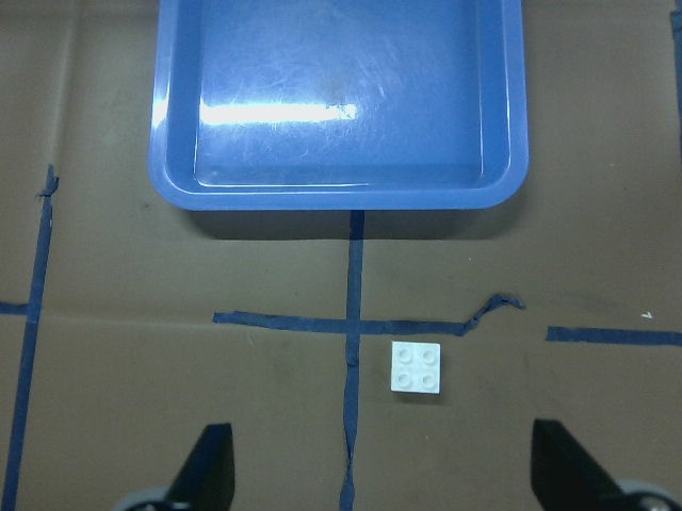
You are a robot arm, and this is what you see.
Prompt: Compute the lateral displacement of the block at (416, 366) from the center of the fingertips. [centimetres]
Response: right: 3.5

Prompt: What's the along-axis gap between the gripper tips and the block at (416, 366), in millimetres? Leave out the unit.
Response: 163

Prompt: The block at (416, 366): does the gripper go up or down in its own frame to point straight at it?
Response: down

